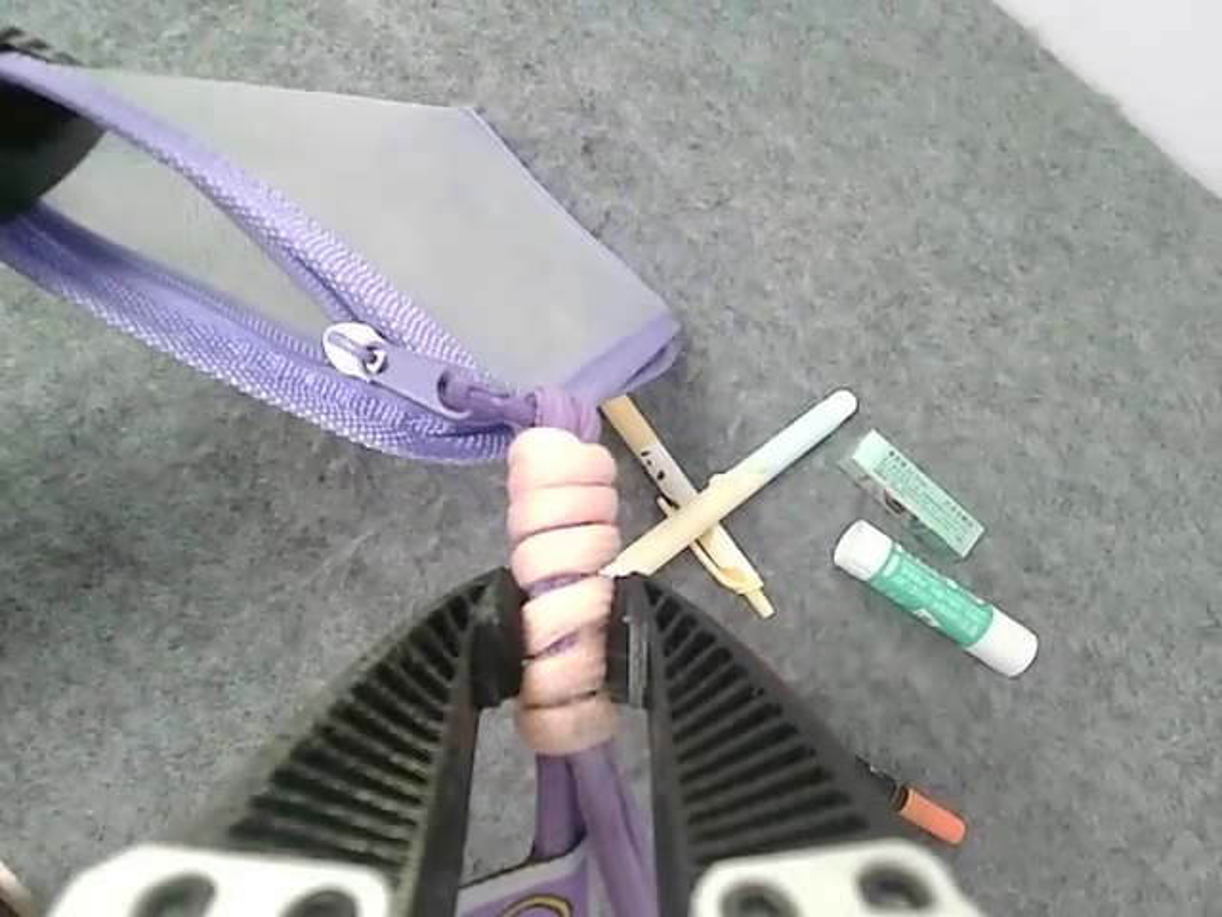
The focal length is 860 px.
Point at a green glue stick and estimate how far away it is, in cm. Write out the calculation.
Position in the image: (936, 598)
Edges: (840, 537), (1032, 662)
Size in the image = sqrt((1032 - 840)^2 + (662 - 537)^2) = 229 px
True size: about 8.4 cm
Depth = focal length * true size / size in the image = 860 * 8.4 / 229 = 31.5 cm
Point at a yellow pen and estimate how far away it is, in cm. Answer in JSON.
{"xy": [659, 469], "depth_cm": 32.8}
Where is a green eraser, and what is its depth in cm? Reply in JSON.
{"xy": [917, 493], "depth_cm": 33.7}
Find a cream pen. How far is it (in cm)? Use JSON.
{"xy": [736, 493], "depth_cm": 32.3}
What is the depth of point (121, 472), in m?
0.286
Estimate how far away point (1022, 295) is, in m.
0.398
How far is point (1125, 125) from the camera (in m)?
0.447
